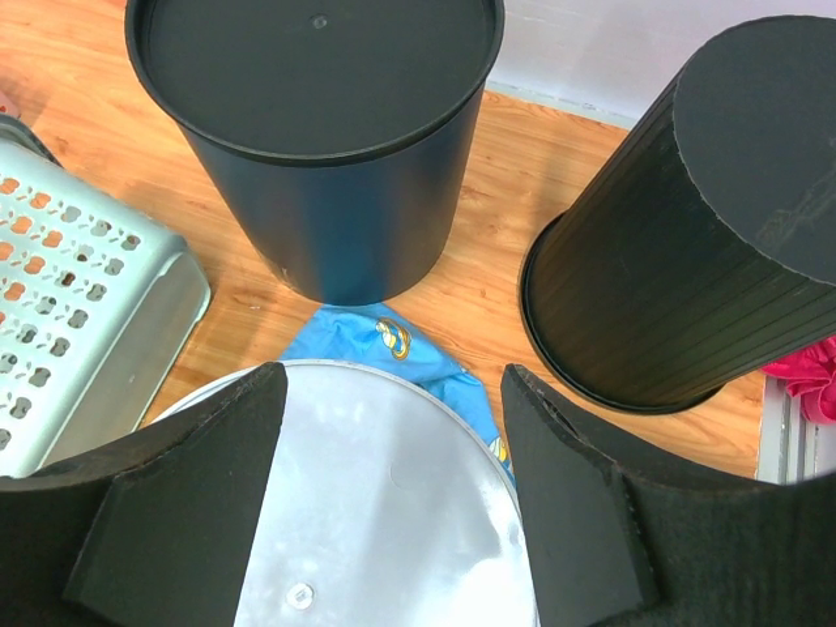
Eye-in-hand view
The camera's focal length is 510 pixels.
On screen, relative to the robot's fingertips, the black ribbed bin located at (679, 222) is higher.
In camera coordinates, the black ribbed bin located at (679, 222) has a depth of 11.3 inches.
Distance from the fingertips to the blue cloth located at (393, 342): 13.5 inches.
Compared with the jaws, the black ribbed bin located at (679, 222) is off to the right.
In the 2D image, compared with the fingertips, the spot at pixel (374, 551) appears lower.
